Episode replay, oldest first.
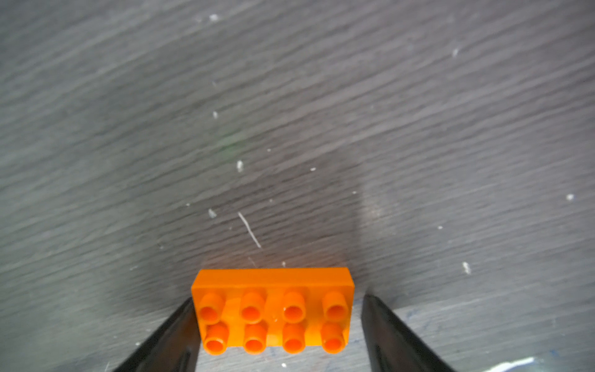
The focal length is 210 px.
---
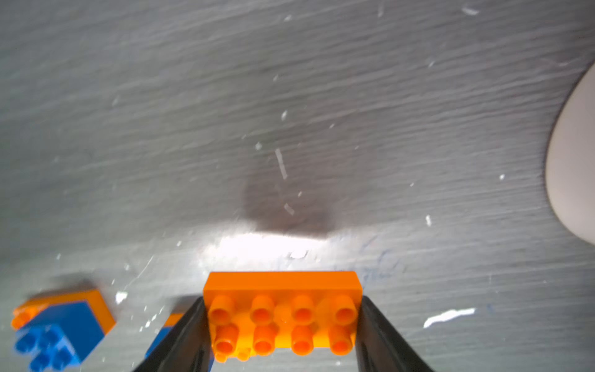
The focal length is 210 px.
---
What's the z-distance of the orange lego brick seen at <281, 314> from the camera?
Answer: approx. 8.2 centimeters
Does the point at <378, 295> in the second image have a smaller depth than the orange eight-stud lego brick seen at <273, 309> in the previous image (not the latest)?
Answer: no
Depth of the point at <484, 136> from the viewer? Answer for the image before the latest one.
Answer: approx. 6.8 centimeters
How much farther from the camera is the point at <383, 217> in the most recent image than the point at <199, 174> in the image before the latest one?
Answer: 4.8 centimeters
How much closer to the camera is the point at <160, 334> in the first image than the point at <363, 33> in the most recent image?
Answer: 2.7 centimeters
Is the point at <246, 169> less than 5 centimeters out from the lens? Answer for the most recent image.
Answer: no
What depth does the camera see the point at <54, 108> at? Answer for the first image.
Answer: approx. 6.7 centimeters
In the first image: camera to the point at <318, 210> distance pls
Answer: approx. 7.7 centimeters
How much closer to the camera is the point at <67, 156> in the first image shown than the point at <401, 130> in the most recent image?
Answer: 3.5 centimeters
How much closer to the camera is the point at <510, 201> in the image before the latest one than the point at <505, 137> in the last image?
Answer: 3.0 centimeters
